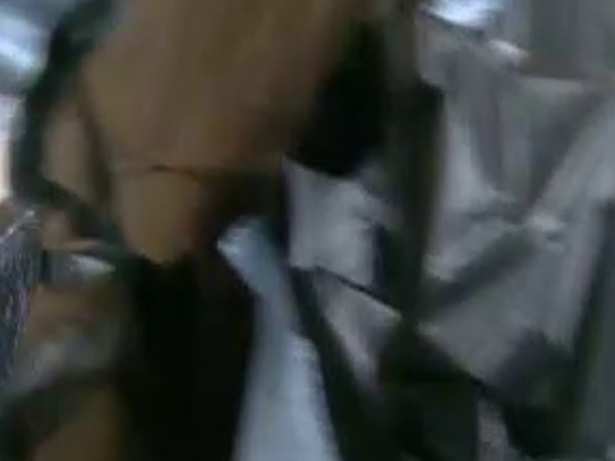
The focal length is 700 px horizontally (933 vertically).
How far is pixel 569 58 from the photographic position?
11.08 inches

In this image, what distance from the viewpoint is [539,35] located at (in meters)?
0.283

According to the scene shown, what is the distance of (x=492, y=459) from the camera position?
0.902 feet

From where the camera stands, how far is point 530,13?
0.931ft

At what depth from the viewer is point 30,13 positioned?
0.583 feet
